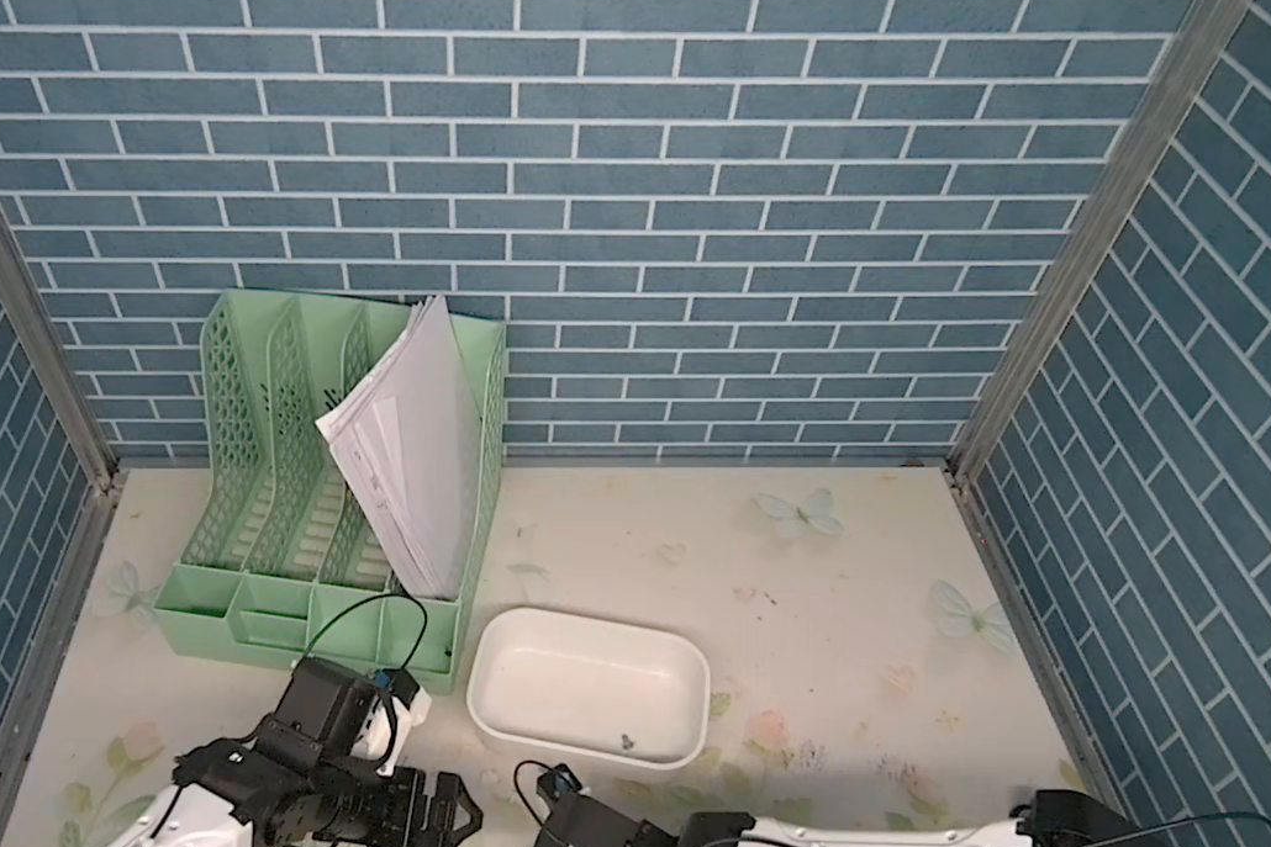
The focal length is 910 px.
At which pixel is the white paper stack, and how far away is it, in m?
(406, 440), 0.927 m
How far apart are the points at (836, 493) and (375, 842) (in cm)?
79.2
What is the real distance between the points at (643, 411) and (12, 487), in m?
0.776
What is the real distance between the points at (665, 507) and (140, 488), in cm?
69.7
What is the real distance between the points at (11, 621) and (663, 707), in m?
0.756
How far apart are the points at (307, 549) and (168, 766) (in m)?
0.318
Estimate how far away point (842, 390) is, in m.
1.184
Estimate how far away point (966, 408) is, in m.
1.206
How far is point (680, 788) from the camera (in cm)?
93.8
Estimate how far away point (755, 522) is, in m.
1.184
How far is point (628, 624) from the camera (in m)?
1.004
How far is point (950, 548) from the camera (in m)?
1.153
